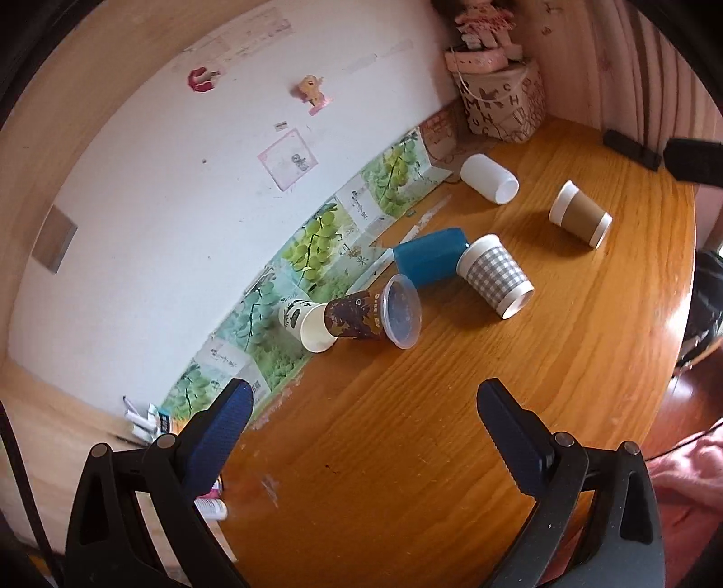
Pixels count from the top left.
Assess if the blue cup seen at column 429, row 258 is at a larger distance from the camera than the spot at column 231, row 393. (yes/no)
yes
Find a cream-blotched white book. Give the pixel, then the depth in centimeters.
cream-blotched white book not found
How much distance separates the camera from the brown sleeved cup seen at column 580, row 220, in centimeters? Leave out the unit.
26.5
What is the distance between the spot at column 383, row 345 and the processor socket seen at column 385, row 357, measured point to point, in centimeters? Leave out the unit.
can't see any processor socket
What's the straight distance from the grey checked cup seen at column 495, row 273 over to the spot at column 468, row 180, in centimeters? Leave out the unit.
21.7
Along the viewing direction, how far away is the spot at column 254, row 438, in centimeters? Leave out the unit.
39.1
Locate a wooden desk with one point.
column 429, row 429
